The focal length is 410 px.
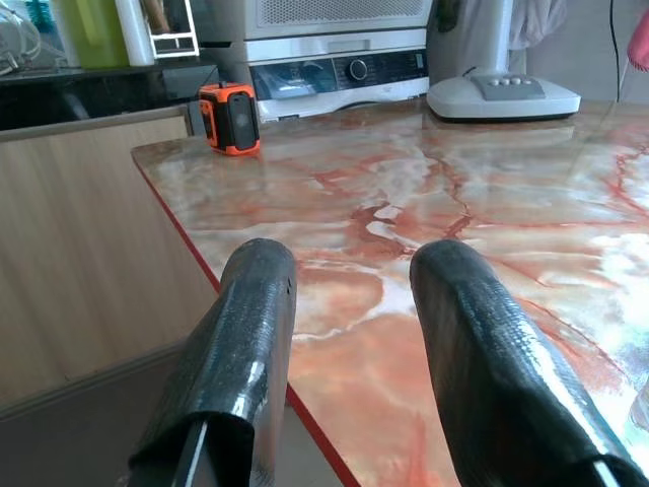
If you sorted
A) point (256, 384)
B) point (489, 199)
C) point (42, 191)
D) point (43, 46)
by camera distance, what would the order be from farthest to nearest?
point (43, 46), point (42, 191), point (489, 199), point (256, 384)

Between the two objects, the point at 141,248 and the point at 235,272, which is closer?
the point at 235,272

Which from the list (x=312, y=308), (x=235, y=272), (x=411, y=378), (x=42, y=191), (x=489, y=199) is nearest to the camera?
(x=235, y=272)

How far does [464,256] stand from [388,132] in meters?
0.626

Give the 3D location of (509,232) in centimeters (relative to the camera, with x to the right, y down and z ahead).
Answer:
(15.0, -0.9, 33.8)

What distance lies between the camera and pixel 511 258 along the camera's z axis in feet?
0.991

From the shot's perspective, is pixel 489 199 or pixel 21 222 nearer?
pixel 489 199

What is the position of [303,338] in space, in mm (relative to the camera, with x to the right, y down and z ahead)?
(-14, 55, 238)

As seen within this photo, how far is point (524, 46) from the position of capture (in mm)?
1020

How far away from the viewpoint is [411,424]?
0.595ft

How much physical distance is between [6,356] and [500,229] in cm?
118.8

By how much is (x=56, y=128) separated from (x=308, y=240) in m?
0.832

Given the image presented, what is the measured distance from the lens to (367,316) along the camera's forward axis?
9.94 inches

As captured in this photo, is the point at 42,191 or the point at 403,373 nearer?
the point at 403,373

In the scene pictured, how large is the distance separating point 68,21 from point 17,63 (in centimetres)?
30.5

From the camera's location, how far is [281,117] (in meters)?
1.001

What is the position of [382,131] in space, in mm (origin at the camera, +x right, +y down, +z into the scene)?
(93, -190, 695)

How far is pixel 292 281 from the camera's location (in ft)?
0.309

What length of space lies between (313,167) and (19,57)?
1.137m

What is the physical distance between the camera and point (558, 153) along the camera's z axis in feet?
1.729

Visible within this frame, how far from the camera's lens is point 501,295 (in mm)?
75

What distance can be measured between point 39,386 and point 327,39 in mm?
1166

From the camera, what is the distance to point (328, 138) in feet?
2.181
